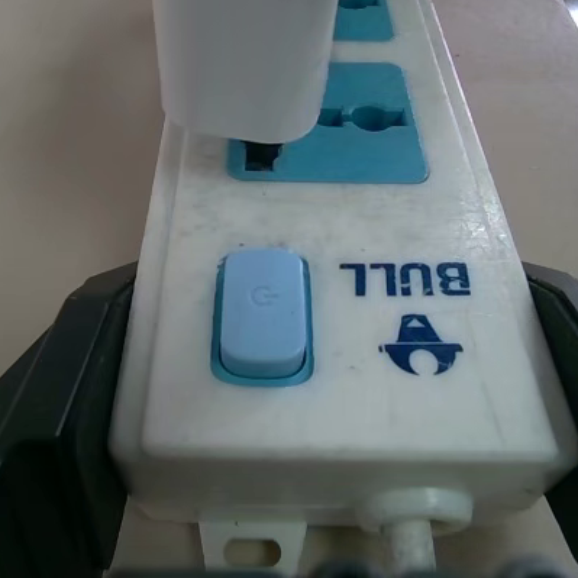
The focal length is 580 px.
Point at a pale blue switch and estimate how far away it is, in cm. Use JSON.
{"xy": [264, 299], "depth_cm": 7.7}
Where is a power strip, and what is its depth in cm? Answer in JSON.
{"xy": [457, 436], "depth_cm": 6.8}
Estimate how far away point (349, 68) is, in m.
0.116
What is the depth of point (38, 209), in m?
0.129
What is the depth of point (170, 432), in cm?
6.8
